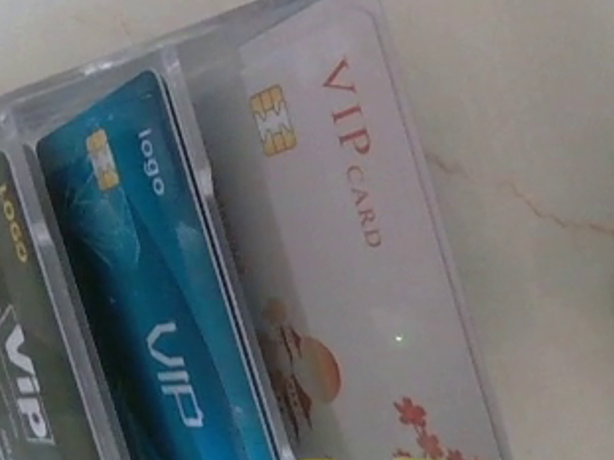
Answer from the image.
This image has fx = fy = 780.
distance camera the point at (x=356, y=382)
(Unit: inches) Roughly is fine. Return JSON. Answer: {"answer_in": 5}
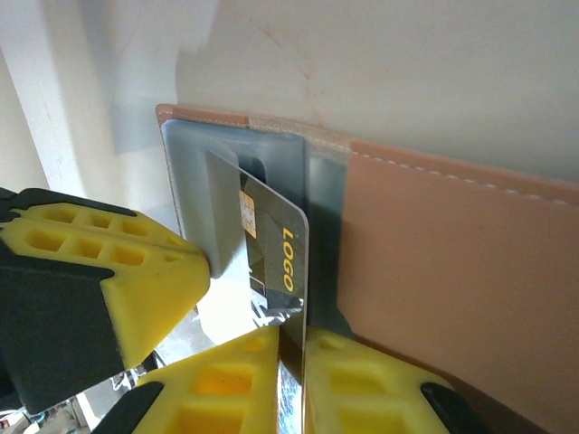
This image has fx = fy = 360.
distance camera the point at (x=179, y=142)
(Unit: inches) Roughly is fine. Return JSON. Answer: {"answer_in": 5}
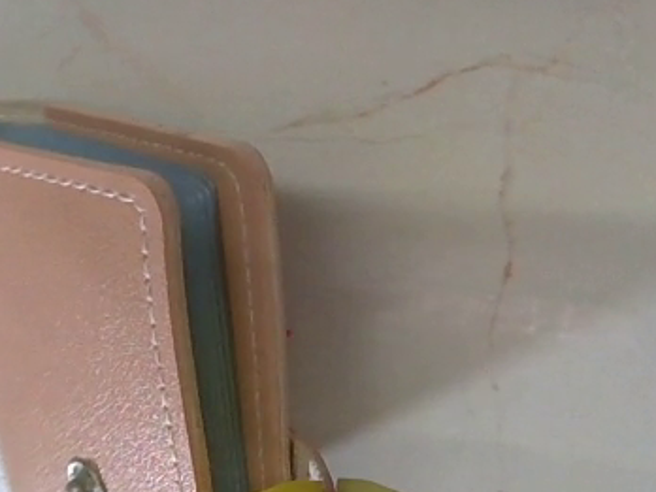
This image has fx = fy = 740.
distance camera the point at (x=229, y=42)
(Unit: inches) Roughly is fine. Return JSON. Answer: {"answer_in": 5}
